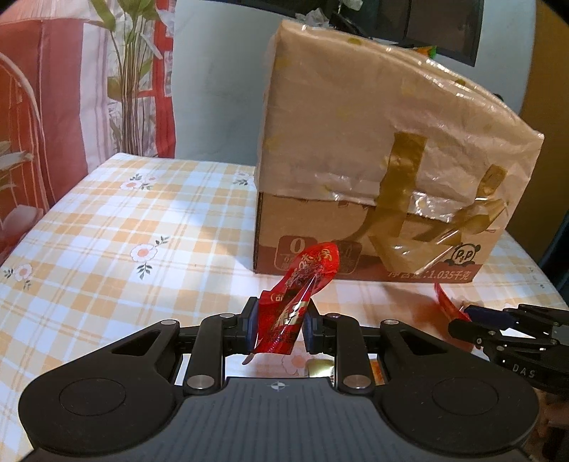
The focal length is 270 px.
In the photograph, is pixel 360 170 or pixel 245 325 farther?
pixel 360 170

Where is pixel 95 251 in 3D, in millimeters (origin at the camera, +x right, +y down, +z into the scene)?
(-211, 11, 251)

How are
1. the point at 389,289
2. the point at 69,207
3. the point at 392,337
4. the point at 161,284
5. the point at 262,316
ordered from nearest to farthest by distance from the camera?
1. the point at 392,337
2. the point at 262,316
3. the point at 161,284
4. the point at 389,289
5. the point at 69,207

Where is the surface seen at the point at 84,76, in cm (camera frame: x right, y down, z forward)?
(-36.2, -30.6, 32.1)

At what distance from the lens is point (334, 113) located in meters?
0.168

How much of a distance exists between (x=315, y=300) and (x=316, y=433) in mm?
207

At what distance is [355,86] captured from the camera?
0.154 metres

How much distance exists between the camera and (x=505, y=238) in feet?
1.372

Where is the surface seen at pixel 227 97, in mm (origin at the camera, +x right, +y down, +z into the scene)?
(-249, -685, 1122)

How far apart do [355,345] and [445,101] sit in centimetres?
18.7

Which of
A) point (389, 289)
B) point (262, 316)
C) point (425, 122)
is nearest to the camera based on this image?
point (262, 316)

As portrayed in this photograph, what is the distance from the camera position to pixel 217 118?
1.150 meters

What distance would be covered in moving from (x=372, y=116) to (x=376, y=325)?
183 millimetres

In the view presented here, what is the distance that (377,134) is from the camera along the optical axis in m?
0.176

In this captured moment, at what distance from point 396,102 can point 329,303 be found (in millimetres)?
186

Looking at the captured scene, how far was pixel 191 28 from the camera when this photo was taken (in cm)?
78.0

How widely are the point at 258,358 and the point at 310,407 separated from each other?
0.153 m

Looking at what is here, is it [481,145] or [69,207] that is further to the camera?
[69,207]

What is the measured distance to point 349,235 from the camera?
0.234 m

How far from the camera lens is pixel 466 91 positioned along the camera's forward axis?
14.4cm

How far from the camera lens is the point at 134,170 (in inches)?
16.41

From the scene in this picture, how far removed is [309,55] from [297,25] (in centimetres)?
2.5
